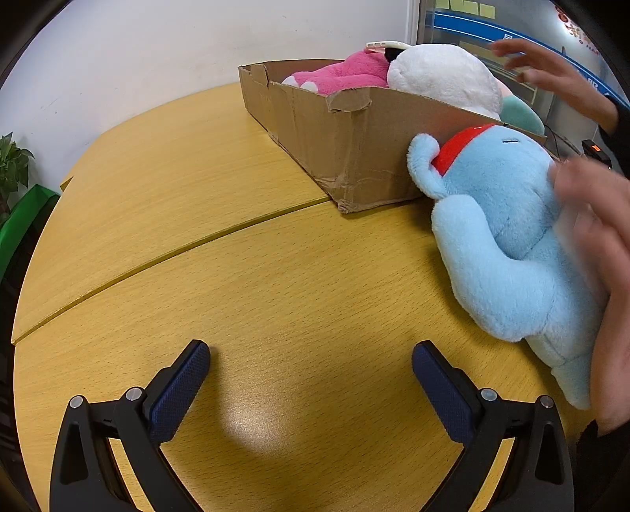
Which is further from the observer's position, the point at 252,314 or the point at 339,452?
the point at 252,314

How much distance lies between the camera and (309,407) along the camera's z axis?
100 mm

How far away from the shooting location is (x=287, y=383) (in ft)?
0.35

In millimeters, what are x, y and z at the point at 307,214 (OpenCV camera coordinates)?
(-2, -42, 177)

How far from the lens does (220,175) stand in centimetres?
21.6

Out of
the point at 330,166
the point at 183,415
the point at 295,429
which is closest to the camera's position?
the point at 183,415

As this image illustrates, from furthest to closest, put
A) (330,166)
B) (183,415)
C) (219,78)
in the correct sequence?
(219,78)
(330,166)
(183,415)

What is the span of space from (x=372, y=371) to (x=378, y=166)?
12.2 cm

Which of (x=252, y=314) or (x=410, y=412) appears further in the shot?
(x=252, y=314)

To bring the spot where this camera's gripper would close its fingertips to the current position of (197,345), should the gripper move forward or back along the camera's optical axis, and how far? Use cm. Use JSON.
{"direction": "back", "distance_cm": 3.2}

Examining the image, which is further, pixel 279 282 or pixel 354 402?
pixel 279 282

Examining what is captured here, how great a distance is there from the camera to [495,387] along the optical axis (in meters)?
0.10

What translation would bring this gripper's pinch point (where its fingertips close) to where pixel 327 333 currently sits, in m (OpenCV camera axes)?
(0.009, -0.003, -0.008)

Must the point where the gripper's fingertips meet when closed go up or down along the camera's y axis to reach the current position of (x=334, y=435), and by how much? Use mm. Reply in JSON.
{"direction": "down", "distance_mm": 39}

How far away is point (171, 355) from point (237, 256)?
75 millimetres

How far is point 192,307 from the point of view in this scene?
131 mm

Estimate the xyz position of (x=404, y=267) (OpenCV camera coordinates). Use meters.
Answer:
(0.060, -0.003, 0.148)

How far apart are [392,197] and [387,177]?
0.03 m

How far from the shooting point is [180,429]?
89 mm

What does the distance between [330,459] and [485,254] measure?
114 mm

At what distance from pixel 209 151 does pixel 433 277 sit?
0.28m

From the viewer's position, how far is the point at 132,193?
0.21 meters

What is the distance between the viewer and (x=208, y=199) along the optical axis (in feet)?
0.63

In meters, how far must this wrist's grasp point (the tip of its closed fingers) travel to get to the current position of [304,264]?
0.04

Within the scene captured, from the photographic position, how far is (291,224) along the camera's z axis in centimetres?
17.0

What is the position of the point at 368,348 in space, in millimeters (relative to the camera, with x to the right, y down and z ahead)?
(29, 39, 118)

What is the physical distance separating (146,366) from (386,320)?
0.14 m
